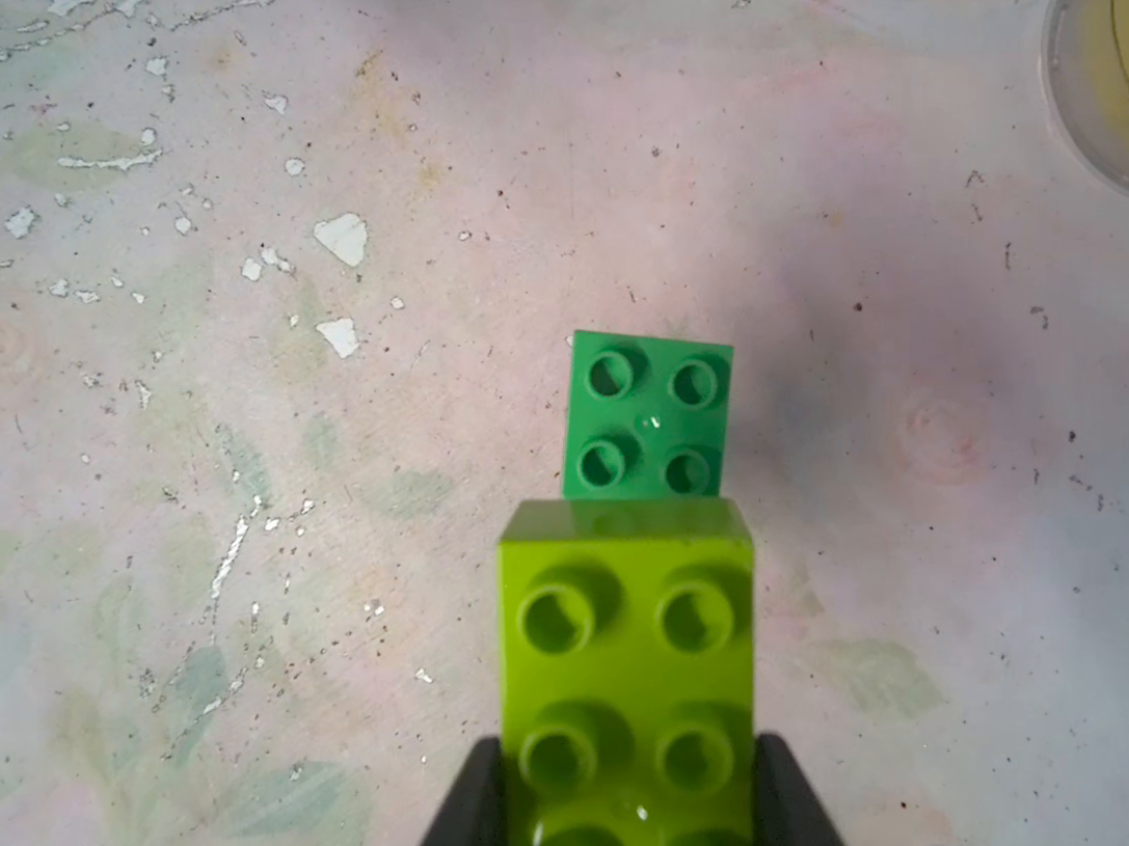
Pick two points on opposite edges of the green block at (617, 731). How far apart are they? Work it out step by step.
Real size ≈ 3.0 cm
Edges: (502, 732), (752, 731)
Size in pixels = √((752 − 502)² + (732 − 731)²) = 250 px
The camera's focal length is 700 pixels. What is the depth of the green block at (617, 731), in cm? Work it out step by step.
Distance from the camera = focal length × real size ÷ size in pixels = 700 × 3.0 ÷ 250 = 8.4 cm
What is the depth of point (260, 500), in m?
0.277
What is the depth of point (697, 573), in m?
0.083
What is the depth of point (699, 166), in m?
0.276
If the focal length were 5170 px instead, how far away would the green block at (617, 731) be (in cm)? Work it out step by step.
Distance from the camera = focal length × real size ÷ size in pixels = 5170 × 3.0 ÷ 250 = 62.0 cm
